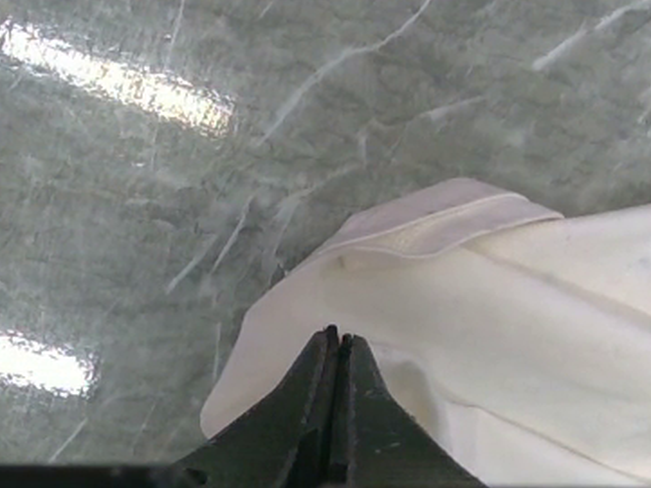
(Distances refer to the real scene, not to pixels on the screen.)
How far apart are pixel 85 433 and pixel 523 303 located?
0.150 meters

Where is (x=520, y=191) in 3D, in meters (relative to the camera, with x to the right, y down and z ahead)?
(0.071, -0.019, 0.254)

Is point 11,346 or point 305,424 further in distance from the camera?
point 11,346

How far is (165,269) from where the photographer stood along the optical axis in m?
0.231

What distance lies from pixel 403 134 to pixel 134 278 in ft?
0.332

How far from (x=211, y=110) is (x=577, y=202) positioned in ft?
0.448

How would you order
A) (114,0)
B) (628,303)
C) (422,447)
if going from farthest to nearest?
1. (628,303)
2. (114,0)
3. (422,447)

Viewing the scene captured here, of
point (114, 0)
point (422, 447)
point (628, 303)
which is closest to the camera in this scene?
point (422, 447)

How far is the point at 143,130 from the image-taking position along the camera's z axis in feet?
0.742

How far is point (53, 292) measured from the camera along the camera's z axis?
0.738 ft

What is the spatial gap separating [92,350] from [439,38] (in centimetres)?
15.5

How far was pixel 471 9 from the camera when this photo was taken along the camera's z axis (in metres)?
0.244

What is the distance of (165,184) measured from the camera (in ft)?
0.751

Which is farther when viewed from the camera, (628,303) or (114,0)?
(628,303)

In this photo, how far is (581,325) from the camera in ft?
0.768

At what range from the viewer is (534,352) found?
0.777 ft

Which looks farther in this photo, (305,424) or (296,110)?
(296,110)

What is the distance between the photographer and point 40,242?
0.731 feet

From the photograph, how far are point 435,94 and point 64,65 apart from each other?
12.0cm

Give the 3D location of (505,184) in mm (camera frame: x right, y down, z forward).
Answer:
(65, -21, 253)

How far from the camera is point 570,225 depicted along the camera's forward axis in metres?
0.235

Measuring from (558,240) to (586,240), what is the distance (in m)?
0.011

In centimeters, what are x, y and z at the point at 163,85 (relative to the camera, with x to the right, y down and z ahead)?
(-5.0, -5.0, 22.6)
